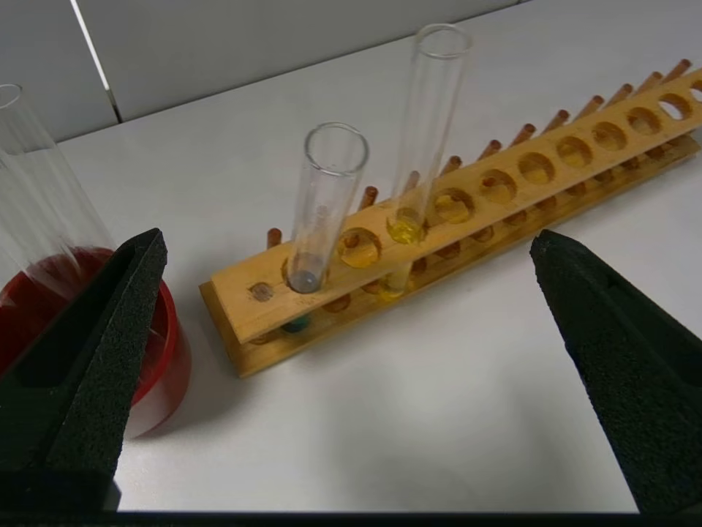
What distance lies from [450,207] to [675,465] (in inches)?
7.51

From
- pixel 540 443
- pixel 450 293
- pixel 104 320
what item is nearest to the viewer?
pixel 104 320

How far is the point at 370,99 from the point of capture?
15.56 inches

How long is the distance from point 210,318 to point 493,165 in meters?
0.192

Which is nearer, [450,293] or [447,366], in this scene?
[447,366]

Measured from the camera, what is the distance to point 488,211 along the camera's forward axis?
256 mm

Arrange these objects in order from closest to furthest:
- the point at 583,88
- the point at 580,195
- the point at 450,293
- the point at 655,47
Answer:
1. the point at 450,293
2. the point at 580,195
3. the point at 583,88
4. the point at 655,47

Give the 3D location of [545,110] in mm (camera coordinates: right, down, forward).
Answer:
(167, -132, 419)

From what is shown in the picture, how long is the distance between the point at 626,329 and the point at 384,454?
214mm

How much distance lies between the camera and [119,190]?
0.323 m

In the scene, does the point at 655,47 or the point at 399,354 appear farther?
the point at 655,47

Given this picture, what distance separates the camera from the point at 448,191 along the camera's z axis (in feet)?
0.848

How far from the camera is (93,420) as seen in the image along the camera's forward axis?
0.076m

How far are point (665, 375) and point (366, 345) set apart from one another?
0.754 feet

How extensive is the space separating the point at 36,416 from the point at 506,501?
10.83 inches

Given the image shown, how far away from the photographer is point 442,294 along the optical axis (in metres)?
0.328

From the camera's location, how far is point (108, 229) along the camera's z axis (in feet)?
1.011

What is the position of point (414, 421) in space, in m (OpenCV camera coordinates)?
(0.037, 0.095, 0.289)

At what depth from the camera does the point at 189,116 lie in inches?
14.17

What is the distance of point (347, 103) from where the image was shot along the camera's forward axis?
389 mm

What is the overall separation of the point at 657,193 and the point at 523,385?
20.8 centimetres

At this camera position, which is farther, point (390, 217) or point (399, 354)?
point (399, 354)

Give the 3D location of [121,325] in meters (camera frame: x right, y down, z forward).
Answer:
(-0.045, 0.012, 0.089)
